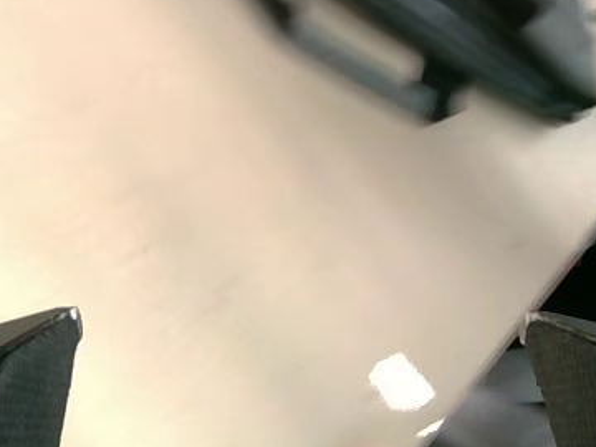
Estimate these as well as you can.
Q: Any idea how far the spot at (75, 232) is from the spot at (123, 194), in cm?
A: approx 2.7 cm
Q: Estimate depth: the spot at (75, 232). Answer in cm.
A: About 23.0 cm.
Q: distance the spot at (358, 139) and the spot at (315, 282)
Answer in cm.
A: Just about 9.4 cm.
